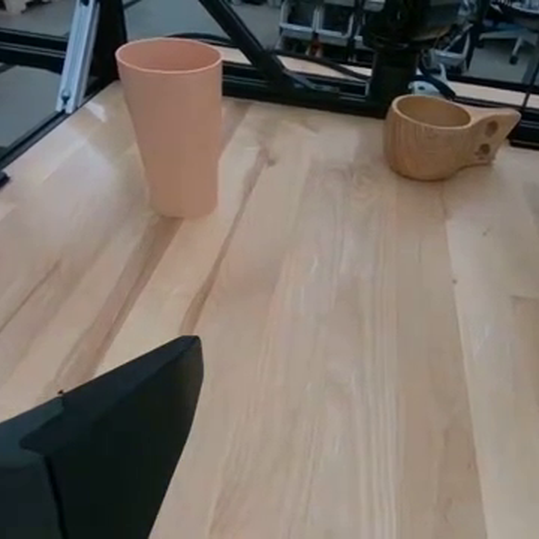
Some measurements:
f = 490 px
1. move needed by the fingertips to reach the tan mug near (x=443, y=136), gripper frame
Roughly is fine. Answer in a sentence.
You'd move 100 mm right, 13 mm up and 400 mm forward.
